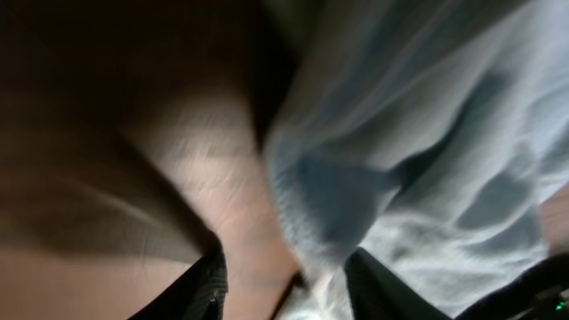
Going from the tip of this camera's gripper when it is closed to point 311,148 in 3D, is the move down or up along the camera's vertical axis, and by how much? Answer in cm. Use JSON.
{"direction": "up", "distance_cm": 3.7}

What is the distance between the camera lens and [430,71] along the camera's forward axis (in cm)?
7.5

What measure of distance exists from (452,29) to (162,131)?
0.073m

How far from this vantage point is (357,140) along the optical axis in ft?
0.264

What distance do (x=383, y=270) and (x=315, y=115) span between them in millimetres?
46

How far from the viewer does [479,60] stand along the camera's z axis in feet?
0.260

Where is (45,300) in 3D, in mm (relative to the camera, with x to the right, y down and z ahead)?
(-67, 39, 79)

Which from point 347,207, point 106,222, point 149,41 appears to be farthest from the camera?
point 347,207

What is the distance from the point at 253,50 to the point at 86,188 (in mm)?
47

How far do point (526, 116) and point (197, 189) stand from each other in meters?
0.117

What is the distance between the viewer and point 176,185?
71 millimetres

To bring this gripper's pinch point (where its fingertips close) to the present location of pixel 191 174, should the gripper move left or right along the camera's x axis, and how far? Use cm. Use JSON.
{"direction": "left", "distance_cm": 2.2}

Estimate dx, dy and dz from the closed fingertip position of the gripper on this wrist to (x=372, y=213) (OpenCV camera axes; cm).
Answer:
(3.1, -1.5, 0.5)

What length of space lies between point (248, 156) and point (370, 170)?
40mm

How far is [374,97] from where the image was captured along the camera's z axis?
0.238ft

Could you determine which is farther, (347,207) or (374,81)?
(347,207)

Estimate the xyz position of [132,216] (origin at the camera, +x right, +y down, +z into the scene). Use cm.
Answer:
(-3.9, 1.4, 7.2)

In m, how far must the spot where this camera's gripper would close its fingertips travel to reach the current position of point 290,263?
0.023

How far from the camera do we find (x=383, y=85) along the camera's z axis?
0.072 metres

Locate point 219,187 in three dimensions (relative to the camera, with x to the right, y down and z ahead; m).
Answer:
(-0.018, 0.007, 0.077)

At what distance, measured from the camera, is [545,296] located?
12.18 inches

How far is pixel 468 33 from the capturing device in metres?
0.072

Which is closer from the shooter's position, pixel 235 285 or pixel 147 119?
pixel 147 119

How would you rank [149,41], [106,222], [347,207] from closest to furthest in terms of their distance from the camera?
[149,41]
[106,222]
[347,207]

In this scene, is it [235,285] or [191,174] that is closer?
[191,174]

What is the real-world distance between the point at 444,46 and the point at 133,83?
0.072 m

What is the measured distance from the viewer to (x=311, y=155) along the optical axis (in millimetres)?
77
